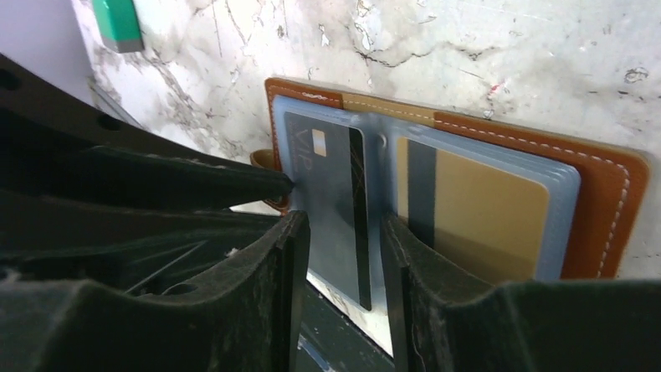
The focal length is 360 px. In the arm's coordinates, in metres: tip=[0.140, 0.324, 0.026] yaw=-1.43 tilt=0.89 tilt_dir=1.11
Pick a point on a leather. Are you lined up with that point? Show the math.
Leather: pixel (612, 167)
Where the gripper would land if lowered straight down: (350, 215)
Gap right in the picture ≈ 0.082 m
Gap up in the picture ≈ 0.044 m
Picture right, in the arm's axes = (cos(yaw), sin(yaw)) = (cos(-1.43), sin(-1.43)) = (0.140, -0.990)
Picture up, in the arm's axes = (-sin(yaw), cos(yaw)) = (0.990, 0.140)
Move = gap right × picture right + gap up × picture up = 0.082 × (0.140, -0.990) + 0.044 × (0.990, 0.140) = (0.055, -0.075) m
New position = tip + move = (0.140, 0.324) + (0.055, -0.075) = (0.195, 0.249) m
Distance to move = √(0.055² + (-0.075)²) = 0.093 m
Lined up (within 0.02 m)? 0.093 ≥ 0.02, so no
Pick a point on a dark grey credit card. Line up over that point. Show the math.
Dark grey credit card: pixel (326, 145)
Where the gripper would land if lowered straight down: (350, 215)
Gap right in the picture ≈ -0.013 m
Gap up in the picture ≈ 0.028 m
Picture right, in the arm's axes = (cos(yaw), sin(yaw)) = (cos(-1.43), sin(-1.43)) = (0.140, -0.990)
Picture up, in the arm's axes = (-sin(yaw), cos(yaw)) = (0.990, 0.140)
Move = gap right × picture right + gap up × picture up = -0.013 × (0.140, -0.990) + 0.028 × (0.990, 0.140) = (0.026, 0.017) m
New position = tip + move = (0.140, 0.324) + (0.026, 0.017) = (0.166, 0.341) m
Distance to move = √(0.026² + 0.017²) = 0.031 m
Lined up already (within 0.02 m)? 0.031 ≥ 0.02, so no
